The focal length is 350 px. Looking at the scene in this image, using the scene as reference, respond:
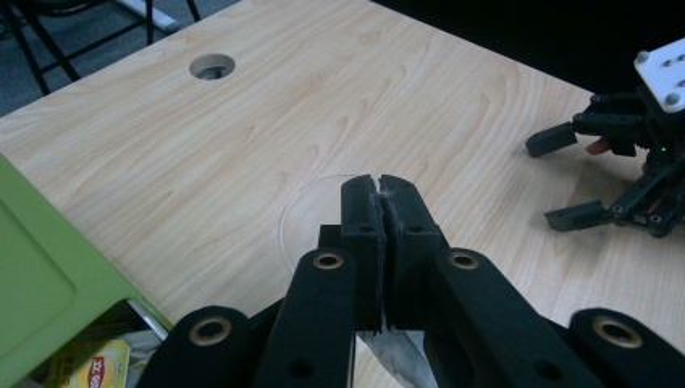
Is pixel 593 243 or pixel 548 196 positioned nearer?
pixel 593 243

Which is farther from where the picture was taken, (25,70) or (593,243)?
(25,70)

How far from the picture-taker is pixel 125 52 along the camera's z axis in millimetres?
1386

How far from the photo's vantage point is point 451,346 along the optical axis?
0.227 feet

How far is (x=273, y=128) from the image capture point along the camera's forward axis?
340 mm

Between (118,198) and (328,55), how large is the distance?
0.882 ft

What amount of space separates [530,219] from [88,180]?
376 mm

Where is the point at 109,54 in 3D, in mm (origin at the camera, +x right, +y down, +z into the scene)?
(-935, -561, 1391)

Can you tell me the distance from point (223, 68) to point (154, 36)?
53.51 inches

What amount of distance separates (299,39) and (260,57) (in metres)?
0.059

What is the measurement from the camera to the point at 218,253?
10.31 inches

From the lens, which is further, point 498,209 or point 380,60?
point 380,60

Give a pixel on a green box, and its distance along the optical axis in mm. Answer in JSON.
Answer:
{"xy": [39, 283], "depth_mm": 114}

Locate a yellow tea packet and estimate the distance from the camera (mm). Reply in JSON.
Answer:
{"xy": [89, 367], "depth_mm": 153}

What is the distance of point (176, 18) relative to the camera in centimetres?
157.1

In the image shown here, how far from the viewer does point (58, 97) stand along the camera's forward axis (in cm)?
34.9

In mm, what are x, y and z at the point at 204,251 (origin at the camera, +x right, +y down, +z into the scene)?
(-104, 43, 262)

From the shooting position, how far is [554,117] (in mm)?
376

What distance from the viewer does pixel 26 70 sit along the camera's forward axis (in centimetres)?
132.1
